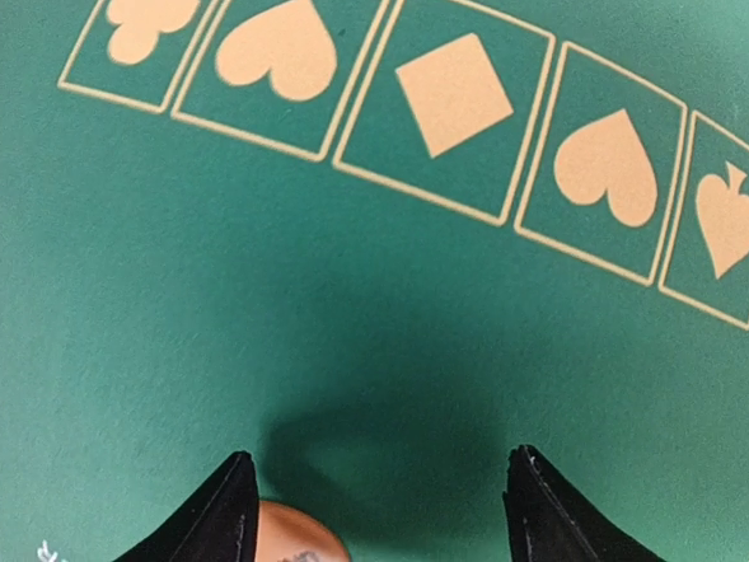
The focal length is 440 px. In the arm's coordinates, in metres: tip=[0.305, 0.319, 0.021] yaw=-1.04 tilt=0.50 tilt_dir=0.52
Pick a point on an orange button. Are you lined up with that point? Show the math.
Orange button: pixel (294, 539)
Spot straight below the gripper: (383, 464)
Offset right in the picture: about -0.024 m
Offset up in the picture: about -0.023 m
Picture right, in the arm's axes = (cos(yaw), sin(yaw)) = (cos(-1.04), sin(-1.04)) = (0.506, -0.862)
Picture up, in the arm's axes = (-sin(yaw), cos(yaw)) = (0.862, 0.506)
Move = offset right * picture right + offset up * picture up = -0.024 * (0.506, -0.862) + (-0.023) * (0.862, 0.506) = (-0.032, 0.009) m
Target = tip + move = (0.305, 0.319) + (-0.032, 0.009) = (0.273, 0.328) m
Length of the move = sqrt((-0.032)^2 + 0.009^2) = 0.033 m
Lined up (within 0.02 m)? 0.033 >= 0.02, so no
